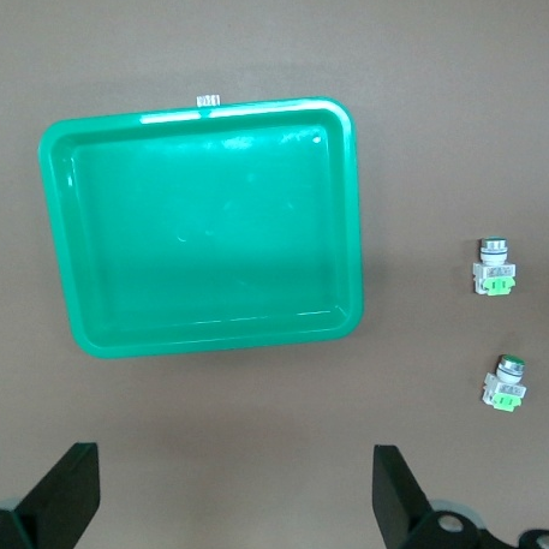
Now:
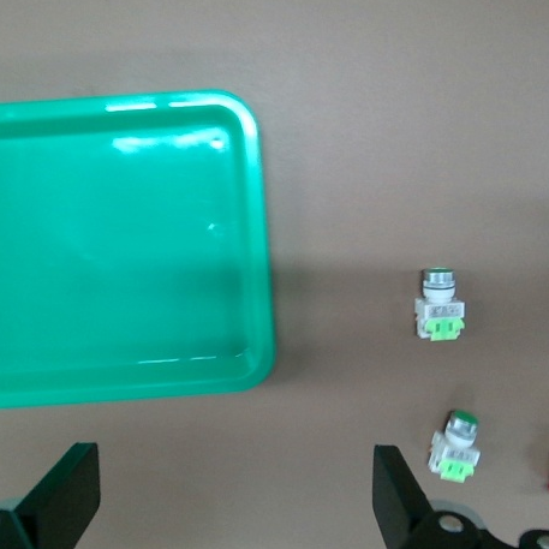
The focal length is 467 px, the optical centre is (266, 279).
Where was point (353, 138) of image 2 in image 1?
[426, 133]
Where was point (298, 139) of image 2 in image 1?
[382, 135]
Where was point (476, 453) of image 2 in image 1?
[523, 388]
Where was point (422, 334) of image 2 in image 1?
[480, 291]
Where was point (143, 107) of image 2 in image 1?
[258, 111]
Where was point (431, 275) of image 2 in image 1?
[488, 243]
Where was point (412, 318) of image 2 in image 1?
[471, 279]
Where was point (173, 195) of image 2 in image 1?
[280, 181]
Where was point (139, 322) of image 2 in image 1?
[251, 286]
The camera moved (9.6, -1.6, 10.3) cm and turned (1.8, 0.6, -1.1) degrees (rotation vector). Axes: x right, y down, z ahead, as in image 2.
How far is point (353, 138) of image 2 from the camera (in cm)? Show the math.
Same point in image 1: (426, 133)
Lens distortion: small
With the camera's turn undone = (426, 133) rotated by (-1.8, -0.6, 1.1) degrees = (422, 152)
Shift in x = 422 - 353 = 69 px
Pixels from centre = 422 - 266 = 156 px
Depth = (focal length · move right - pixels from centre · move ahead) / shift = (467 · 9.6 - 156 · 10.3) / 69 = (4483.2 - 1606.8) / 69 = 2876.4 / 69 = 41.7 cm
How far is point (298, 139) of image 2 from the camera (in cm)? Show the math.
Same point in image 1: (382, 135)
Lens distortion: small
With the camera's turn undone = (382, 135) rotated by (-1.8, -0.6, 1.1) degrees = (378, 153)
Shift in x = 378 - 298 = 80 px
Pixels from centre = 378 - 266 = 112 px
Depth = (focal length · move right - pixels from centre · move ahead) / shift = (467 · 9.6 - 112 · 10.3) / 80 = (4483.2 - 1153.6) / 80 = 3329.6 / 80 = 41.6 cm
